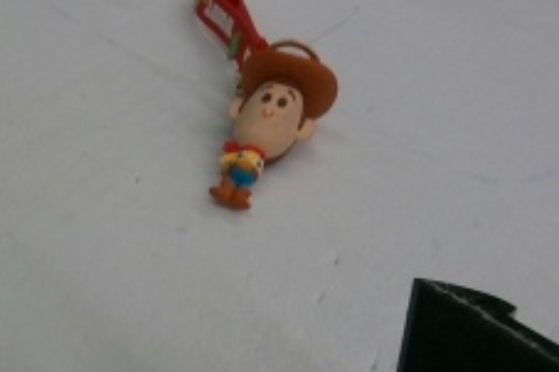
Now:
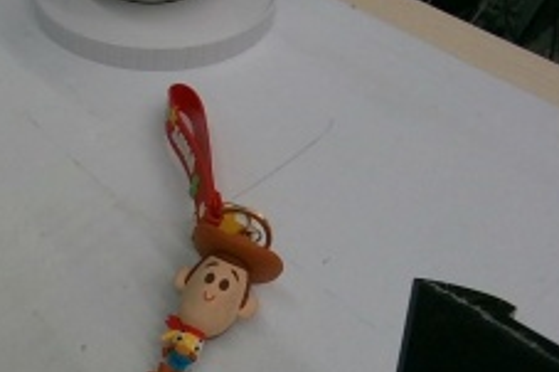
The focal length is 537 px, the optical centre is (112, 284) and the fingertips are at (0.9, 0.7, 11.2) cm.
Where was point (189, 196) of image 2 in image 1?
[229, 60]
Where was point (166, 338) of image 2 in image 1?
[224, 160]
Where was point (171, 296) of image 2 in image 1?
[222, 132]
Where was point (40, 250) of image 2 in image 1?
[82, 106]
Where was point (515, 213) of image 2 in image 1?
[548, 72]
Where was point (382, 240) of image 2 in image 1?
[424, 93]
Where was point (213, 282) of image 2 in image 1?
[270, 100]
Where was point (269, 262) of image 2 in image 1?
[326, 81]
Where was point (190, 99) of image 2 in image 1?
out of view
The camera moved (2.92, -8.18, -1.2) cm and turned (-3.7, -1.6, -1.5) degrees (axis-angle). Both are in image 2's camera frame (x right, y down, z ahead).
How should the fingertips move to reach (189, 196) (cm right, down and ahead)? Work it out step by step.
Match in image 1: (229, 60)
Lens distortion: small
With the camera's turn undone = (229, 60) rotated by (3.7, 1.6, 1.5) degrees = (255, 20)
Disparity in y = 20 - 196 = -176 px
Pixels from centre = 20 - 284 = -264 px
Depth = (focal length * move down - pixels from centre * move ahead) / disparity = (537 * (-8.18) - (-264) * (-1.2)) / (-176) = (-4392.66 - 316.8) / (-176) = -4709.46 / (-176) = 26.8 cm
Right of the camera = (x - centre x) * depth / focal length = (189 - 112) * 26.8 / 537 = 3.8 cm
Down from the camera = (y - centre y) * depth / focal length = (196 - 284) * 26.8 / 537 = -4.4 cm
Offset = (right, down, depth) - fingertips = (3.8, -4.4, 26.8) - (0.9, 0.7, 11.2) = (2.9, -5.1, 15.6) cm
Is that point where the fingertips would close? no
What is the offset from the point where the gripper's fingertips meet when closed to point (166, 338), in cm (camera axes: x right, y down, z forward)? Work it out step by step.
Match in image 1: (224, 160)
Lens distortion: small
With the camera's turn undone = (224, 160) rotated by (3.7, 1.6, 1.5) degrees = (246, 125)
Disparity in y = 125 - 338 = -213 px
Pixels from centre = 125 - 284 = -159 px
Depth = (focal length * move down - pixels from centre * move ahead) / disparity = (537 * (-8.18) - (-159) * (-1.2)) / (-213) = (-4392.66 - 190.8) / (-213) = -4583.46 / (-213) = 21.5 cm
Right of the camera = (x - centre x) * depth / focal length = (166 - 112) * 21.5 / 537 = 2.2 cm
Down from the camera = (y - centre y) * depth / focal length = (338 - 284) * 21.5 / 537 = 2.2 cm
Offset = (right, down, depth) - fingertips = (2.2, 2.2, 21.5) - (0.9, 0.7, 11.2) = (1.3, 1.5, 10.3) cm
Is that point where the fingertips would close? no
